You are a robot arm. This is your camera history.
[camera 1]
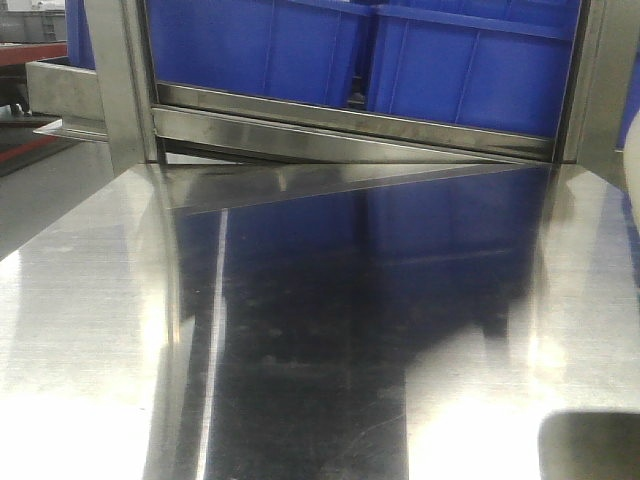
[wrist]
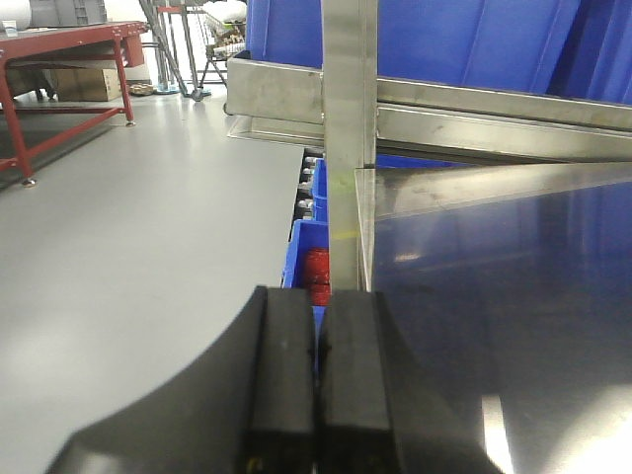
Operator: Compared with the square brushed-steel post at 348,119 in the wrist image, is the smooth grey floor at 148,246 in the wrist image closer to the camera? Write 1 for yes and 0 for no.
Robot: 0
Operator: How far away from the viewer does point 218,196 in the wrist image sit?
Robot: 230.4 cm
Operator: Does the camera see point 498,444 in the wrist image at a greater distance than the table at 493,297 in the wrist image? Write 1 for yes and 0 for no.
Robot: 0
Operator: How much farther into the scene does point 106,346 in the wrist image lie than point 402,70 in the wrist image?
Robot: 62.1 cm
